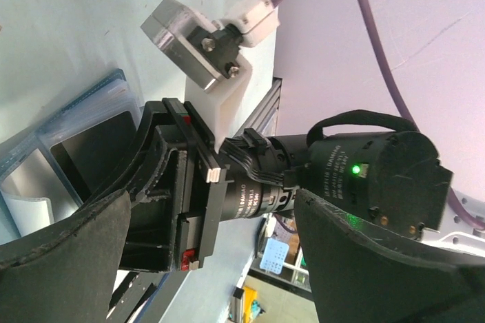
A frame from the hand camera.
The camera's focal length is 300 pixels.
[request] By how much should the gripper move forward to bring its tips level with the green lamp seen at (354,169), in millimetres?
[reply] About 12 millimetres along the axis.
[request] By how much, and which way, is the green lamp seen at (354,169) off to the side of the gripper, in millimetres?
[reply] About 74 millimetres to the right.
